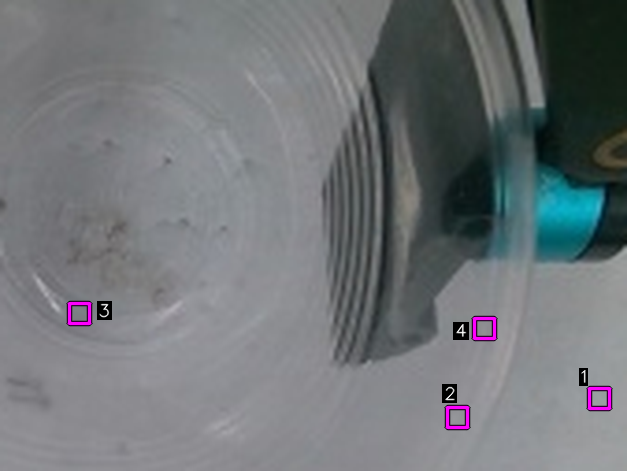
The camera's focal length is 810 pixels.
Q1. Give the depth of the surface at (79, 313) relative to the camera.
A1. Roughly 5.7 inches.

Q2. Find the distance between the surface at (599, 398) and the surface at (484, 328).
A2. Estimated: 1.2 inches.

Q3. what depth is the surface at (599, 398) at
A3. It's about 6.4 inches away.

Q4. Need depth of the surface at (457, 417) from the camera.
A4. Around 6.0 inches.

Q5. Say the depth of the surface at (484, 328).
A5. Estimated at 5.9 inches.

